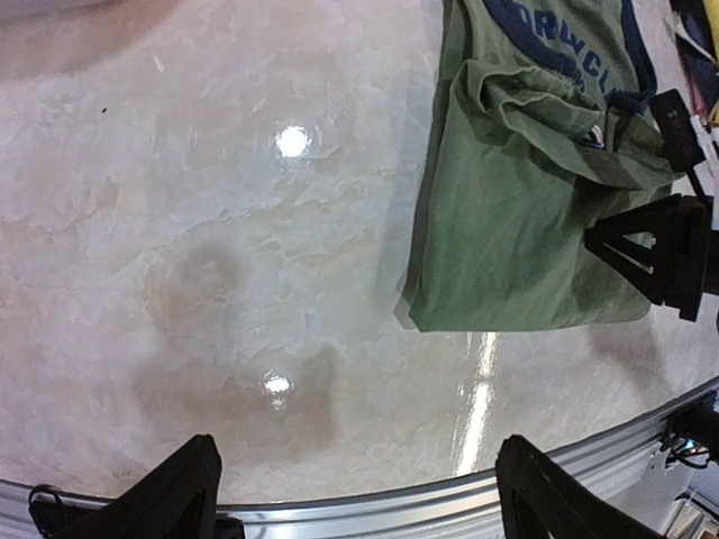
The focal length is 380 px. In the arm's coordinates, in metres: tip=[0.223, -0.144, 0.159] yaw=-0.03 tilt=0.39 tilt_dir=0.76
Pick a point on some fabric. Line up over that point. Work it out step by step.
Fabric: at (537, 73)
Where the gripper would land: (290, 307)
Error right in the image ~ 0.154 m
Error up in the image ~ 0.158 m
Image right, in the arm's axes = (cos(yaw), sin(yaw)) = (cos(-0.03), sin(-0.03)) = (1.000, -0.030)
Image up, in the arm's axes = (-sin(yaw), cos(yaw)) = (0.030, 1.000)
Move = error right * image right + error up * image up = 0.154 * (1.000, -0.030) + 0.158 * (0.030, 1.000) = (0.159, 0.153) m
New position = tip + move = (0.223, -0.144) + (0.159, 0.153) = (0.382, 0.009) m
Length of the move = sqrt(0.159**2 + 0.153**2) = 0.221 m
Lined up before the move (within 0.02 m)? 0.221 >= 0.02, so no
